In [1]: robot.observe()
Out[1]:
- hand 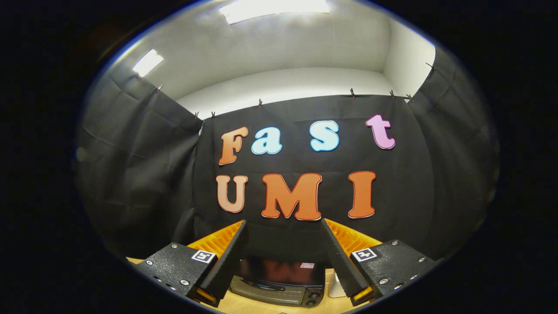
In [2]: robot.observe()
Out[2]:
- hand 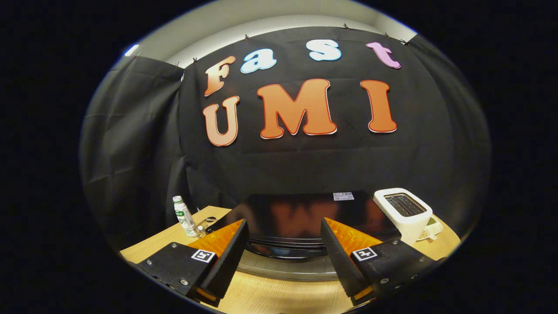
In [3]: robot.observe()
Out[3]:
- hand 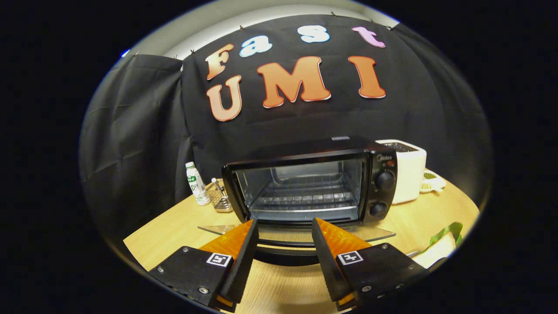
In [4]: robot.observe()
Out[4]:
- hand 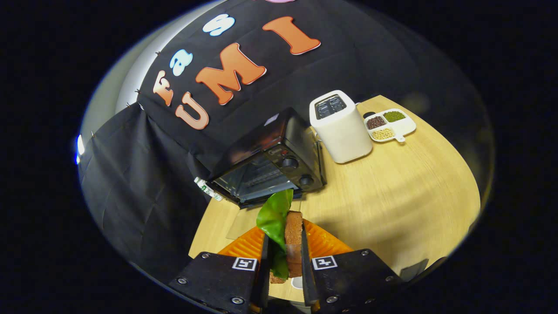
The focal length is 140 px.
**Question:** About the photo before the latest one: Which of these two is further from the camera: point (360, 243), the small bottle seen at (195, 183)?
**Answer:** My answer is the small bottle seen at (195, 183).

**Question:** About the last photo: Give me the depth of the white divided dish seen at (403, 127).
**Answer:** Somewhere near 298mm.

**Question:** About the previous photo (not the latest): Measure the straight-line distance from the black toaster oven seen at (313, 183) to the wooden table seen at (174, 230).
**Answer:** Roughly 480mm.

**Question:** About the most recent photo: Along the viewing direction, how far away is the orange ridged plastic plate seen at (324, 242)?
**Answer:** 92mm, roughly.

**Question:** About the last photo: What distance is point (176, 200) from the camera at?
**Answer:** It's about 861mm away.

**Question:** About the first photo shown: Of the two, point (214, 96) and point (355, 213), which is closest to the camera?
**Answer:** It's point (355, 213).

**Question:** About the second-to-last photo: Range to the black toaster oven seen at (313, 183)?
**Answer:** I'd estimate 410mm.

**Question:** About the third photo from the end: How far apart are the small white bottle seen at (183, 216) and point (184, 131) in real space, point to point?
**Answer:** Best guess: 740mm.

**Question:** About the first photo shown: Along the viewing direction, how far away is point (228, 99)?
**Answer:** I'd say 2142mm.

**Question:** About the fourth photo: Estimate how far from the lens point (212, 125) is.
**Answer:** Its depth is about 815mm.

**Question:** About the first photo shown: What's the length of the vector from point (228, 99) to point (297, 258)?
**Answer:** I get 2638mm.

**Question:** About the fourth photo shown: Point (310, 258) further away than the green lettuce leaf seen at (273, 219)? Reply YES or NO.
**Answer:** NO

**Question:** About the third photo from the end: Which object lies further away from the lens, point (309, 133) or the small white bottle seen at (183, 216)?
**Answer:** Point (309, 133) is the more distant one.

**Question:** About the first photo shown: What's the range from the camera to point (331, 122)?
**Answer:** I'd say 859mm.

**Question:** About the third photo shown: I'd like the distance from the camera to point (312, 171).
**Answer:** Close to 456mm.

